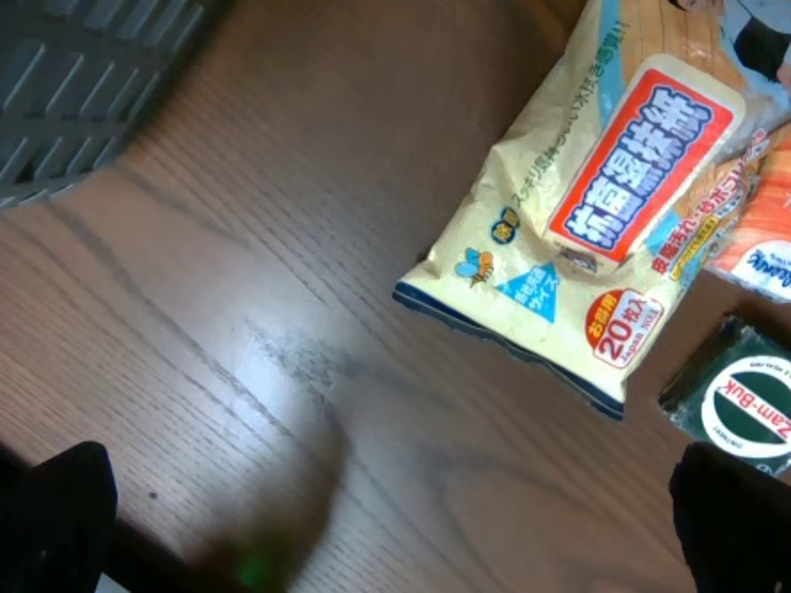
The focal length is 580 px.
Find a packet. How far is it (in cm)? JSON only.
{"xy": [701, 61], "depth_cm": 24.0}
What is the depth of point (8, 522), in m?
0.074
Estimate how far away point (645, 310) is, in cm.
28.0
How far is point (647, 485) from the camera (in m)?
0.328
